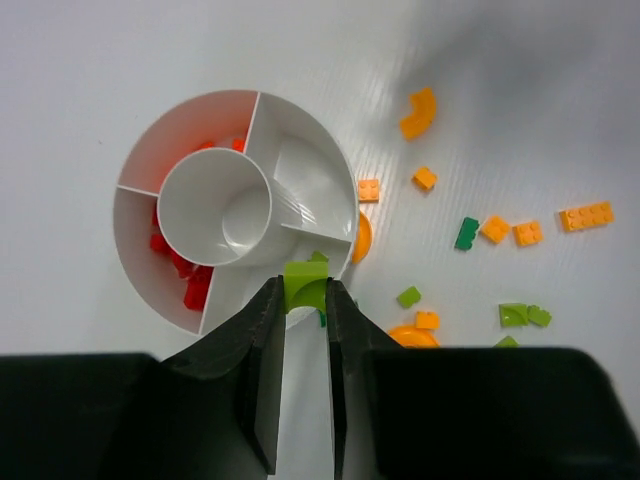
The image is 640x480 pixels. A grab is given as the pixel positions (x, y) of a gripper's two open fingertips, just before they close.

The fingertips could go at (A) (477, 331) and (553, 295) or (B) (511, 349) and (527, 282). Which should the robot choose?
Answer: B

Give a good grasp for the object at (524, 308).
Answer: [[518, 352], [521, 278]]

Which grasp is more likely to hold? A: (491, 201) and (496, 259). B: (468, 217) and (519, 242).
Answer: A

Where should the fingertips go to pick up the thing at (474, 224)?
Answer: [[489, 267], [493, 192]]

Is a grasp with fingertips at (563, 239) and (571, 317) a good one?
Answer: No

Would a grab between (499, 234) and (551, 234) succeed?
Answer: No

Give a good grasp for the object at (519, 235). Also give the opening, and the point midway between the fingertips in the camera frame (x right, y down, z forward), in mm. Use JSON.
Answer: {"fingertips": [[520, 210], [530, 258]], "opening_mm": 38, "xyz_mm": [153, -5, 296]}

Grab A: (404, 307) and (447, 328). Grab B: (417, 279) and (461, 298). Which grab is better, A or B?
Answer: A

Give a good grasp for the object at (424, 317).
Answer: [[424, 339], [425, 297]]

